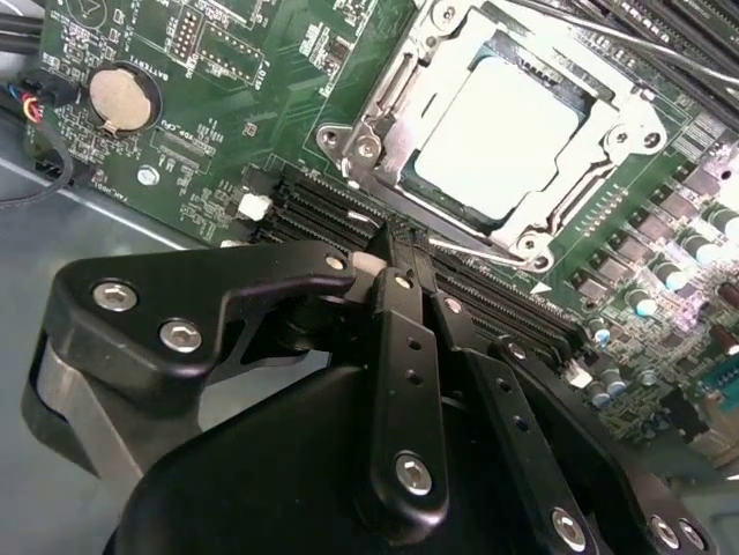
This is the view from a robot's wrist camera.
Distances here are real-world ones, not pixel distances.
Query: Distance from point [611, 198] to point [634, 385]?
Result: 99 mm
Query: Can you tell how far point [634, 385] is from the camera?
Result: 212 mm
Query: Please estimate how far point [682, 20] lies from point [693, 153].
Result: 44 mm
Query: Find the distance between point [122, 202] and the camera.
Result: 176 mm
Query: distance from camera to point [315, 297]?
Result: 105 mm
Query: Point [682, 20] — depth?
Result: 134 mm
Query: At what distance from the camera does point [693, 153] appear?
Result: 155 mm
Query: How far back from the lens is point [657, 301]?
Result: 187 mm
